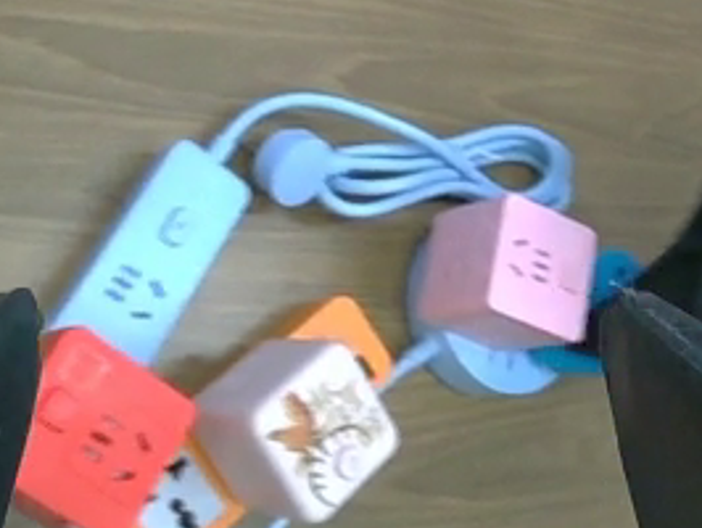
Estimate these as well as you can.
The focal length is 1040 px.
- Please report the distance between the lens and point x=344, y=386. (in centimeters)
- 42.1cm.
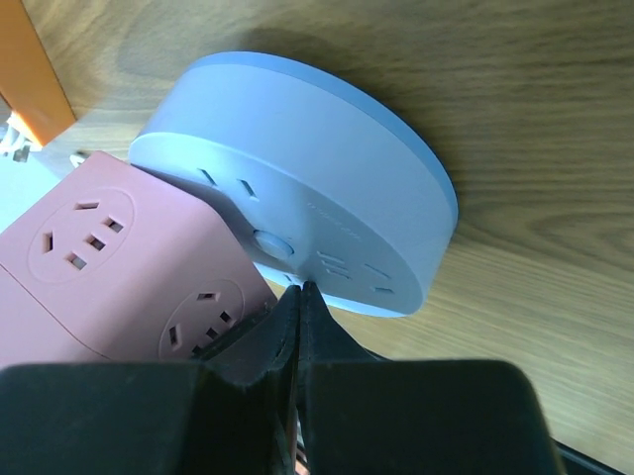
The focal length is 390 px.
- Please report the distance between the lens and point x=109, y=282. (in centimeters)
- 9.6cm.
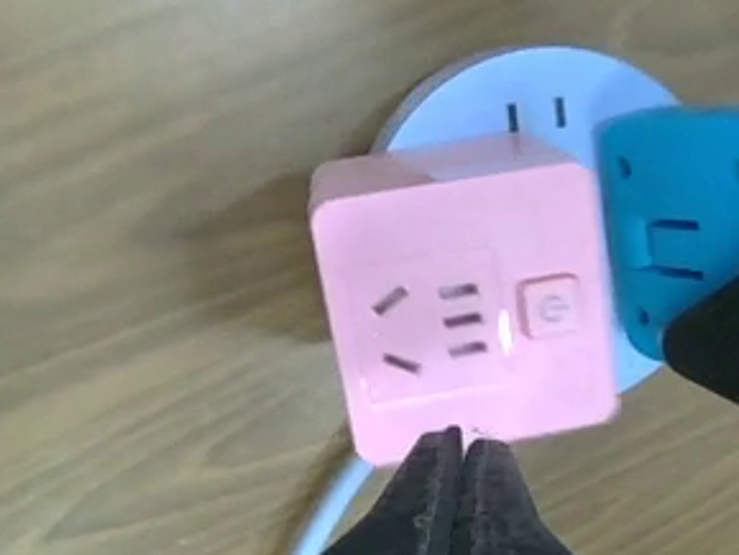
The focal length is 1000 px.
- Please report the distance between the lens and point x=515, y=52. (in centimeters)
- 25.6cm.
